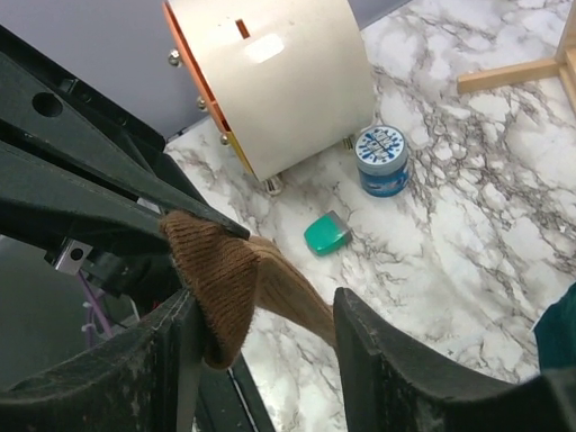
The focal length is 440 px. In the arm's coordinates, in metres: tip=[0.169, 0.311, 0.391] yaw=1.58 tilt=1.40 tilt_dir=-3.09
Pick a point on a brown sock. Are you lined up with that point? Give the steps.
Brown sock: pixel (234, 275)
Going straight down, the gripper lands at: (267, 297)
Gap right in the picture ≈ -0.007 m
Gap up in the picture ≈ 0.004 m
Picture right, in the arm's axes = (cos(yaw), sin(yaw)) = (cos(1.58), sin(1.58)) = (-0.009, 1.000)
Picture up, in the arm's axes = (-sin(yaw), cos(yaw)) = (-1.000, -0.009)
Move = gap right * picture right + gap up * picture up = -0.007 * (-0.009, 1.000) + 0.004 * (-1.000, -0.009) = (-0.004, -0.007) m
Goal = tip + move = (0.169, 0.311) + (-0.004, -0.007) = (0.165, 0.304) m
Distance to move = sqrt((-0.004)^2 + (-0.007)^2) = 0.008 m
Lined up (within 0.02 m)? 0.008 < 0.02, so yes
